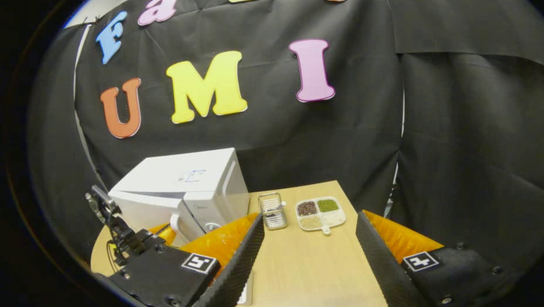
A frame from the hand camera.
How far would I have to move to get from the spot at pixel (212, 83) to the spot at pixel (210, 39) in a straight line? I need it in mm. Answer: Taking depth into account, the spot at pixel (212, 83) and the spot at pixel (210, 39) are 235 millimeters apart.
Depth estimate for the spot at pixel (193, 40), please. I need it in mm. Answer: From the lens, the spot at pixel (193, 40) is about 653 millimeters away.
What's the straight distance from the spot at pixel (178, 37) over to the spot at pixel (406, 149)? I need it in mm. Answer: The actual distance between the spot at pixel (178, 37) and the spot at pixel (406, 149) is close to 1280 millimeters.
